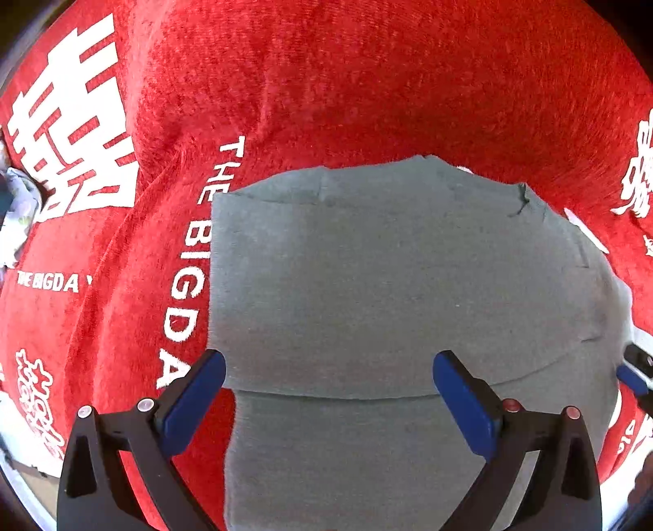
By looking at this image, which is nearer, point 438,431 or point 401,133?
point 438,431

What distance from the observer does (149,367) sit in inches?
7.43

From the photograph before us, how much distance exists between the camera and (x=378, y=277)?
19.0cm

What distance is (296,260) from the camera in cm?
19.5

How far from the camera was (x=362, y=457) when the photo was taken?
0.476ft

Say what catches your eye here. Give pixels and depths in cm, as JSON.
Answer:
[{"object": "grey garment", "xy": [388, 278], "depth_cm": 19.0}, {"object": "red plush cloth", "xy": [367, 82], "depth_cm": 16.9}]

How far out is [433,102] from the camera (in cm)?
17.6

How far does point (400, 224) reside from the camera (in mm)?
206

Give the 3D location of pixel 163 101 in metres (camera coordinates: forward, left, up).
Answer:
(0.175, 0.174, 0.189)

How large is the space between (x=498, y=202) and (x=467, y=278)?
0.389 feet

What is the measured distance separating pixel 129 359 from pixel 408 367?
0.268 m

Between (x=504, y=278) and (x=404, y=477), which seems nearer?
(x=404, y=477)

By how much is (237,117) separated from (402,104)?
0.577 feet

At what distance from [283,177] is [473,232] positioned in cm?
19.4

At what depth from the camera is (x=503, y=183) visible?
23.7cm

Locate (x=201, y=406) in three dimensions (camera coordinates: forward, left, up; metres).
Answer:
(0.081, 0.049, -0.051)

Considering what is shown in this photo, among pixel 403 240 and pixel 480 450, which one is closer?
pixel 480 450

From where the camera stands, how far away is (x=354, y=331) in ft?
0.575
